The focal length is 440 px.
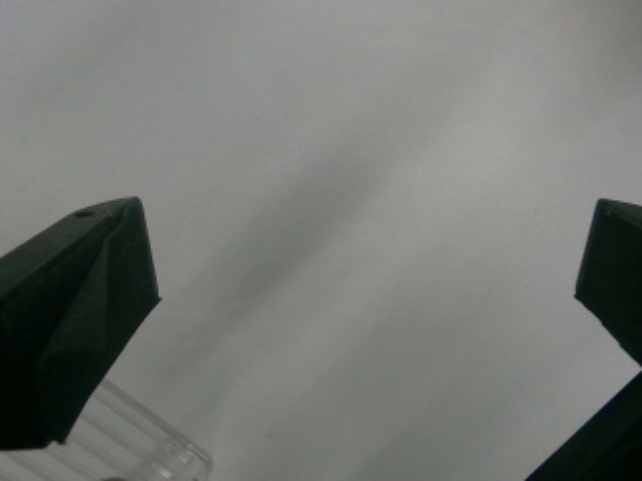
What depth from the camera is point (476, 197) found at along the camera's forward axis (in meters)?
0.18

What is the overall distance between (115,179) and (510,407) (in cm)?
19.6

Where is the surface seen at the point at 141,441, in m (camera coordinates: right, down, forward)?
(-0.075, 0.084, 0.185)

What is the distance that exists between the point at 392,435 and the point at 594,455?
106 millimetres

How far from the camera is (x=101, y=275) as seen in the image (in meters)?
0.07

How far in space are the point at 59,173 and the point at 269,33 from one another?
9.1 cm

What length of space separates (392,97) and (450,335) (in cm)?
10.4

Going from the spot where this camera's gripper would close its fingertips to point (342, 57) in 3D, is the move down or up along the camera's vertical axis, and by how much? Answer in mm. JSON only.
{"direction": "up", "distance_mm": 63}

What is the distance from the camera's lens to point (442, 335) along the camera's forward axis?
18.8cm

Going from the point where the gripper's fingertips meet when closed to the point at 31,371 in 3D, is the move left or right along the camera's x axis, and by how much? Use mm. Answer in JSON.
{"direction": "left", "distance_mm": 49}

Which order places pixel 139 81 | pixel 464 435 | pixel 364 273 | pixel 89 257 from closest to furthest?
pixel 89 257, pixel 139 81, pixel 364 273, pixel 464 435

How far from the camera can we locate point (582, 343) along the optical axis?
0.639 ft

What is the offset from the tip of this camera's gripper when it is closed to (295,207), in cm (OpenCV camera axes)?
(-2.1, -0.8, 6.4)

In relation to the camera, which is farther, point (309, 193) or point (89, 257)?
point (309, 193)

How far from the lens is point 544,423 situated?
0.20 m

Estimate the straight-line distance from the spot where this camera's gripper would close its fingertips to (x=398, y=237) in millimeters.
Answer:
73

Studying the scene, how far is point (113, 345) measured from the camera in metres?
0.08

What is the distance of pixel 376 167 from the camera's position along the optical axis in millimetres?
170

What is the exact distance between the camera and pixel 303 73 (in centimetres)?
16.1

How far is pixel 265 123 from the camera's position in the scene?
163 millimetres

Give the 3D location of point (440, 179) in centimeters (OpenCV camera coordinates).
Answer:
(4.8, -2.5, 17.3)

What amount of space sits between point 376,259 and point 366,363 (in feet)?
0.15

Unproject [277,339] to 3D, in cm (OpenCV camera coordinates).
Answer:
(-1.8, 4.1, 18.2)

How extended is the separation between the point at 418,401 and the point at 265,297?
0.08m

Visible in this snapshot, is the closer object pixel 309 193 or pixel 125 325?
pixel 125 325

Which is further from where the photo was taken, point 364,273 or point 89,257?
point 364,273

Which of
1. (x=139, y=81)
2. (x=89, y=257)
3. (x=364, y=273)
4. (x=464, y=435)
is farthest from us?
(x=464, y=435)
